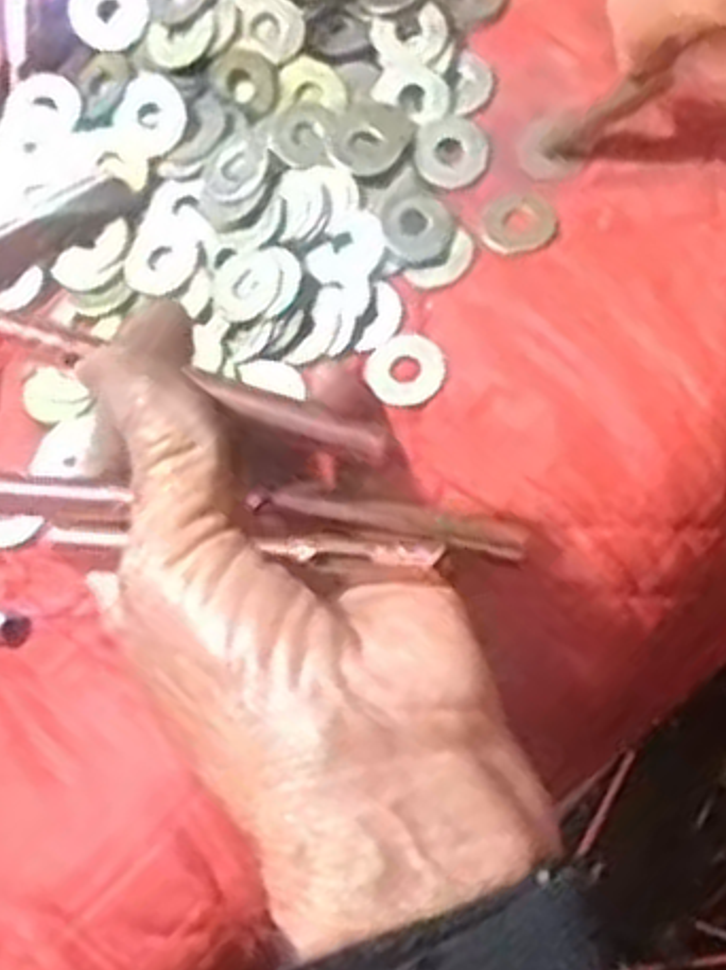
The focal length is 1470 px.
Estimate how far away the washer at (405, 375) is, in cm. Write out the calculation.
Edges: (364, 371), (447, 371)
Actual size ≈ 2.3 cm
Size in the image = 447 − 364 = 83 px
Distance = focal length × actual size / size in the image = 1470 × 2.3 / 83 = 40.7 cm
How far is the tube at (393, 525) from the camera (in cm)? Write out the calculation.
Edges: (259, 494), (527, 544)
Actual size ≈ 6.4 cm
Size in the image = √((527 − 259)² + (544 − 494)²) = 273 px
Distance = focal length × actual size / size in the image = 1470 × 6.4 / 273 = 34.5 cm
